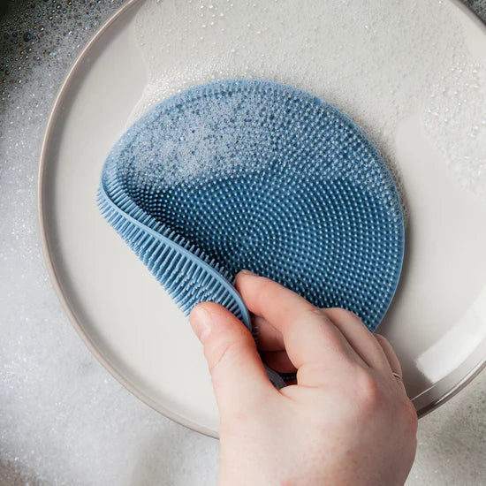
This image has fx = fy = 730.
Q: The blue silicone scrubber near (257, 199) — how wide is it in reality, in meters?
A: 0.140m
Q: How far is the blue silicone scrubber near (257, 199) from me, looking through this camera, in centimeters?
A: 33.2cm
